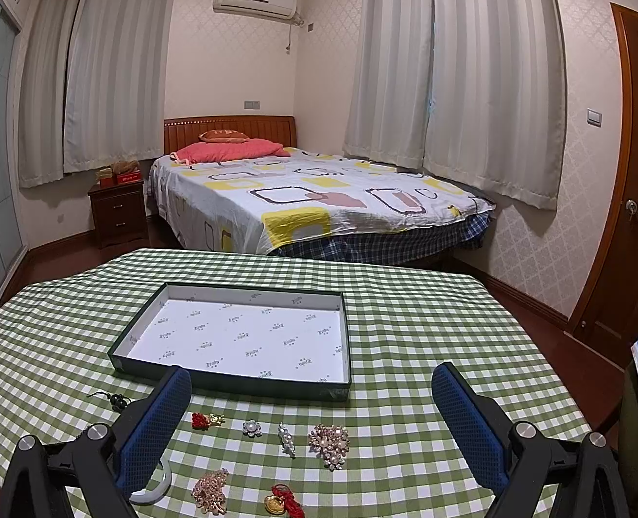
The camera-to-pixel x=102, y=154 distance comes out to 187 cm.
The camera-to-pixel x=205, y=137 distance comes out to 229 cm.
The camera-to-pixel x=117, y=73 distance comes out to 168 cm.
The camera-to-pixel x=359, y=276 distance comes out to 69 cm.
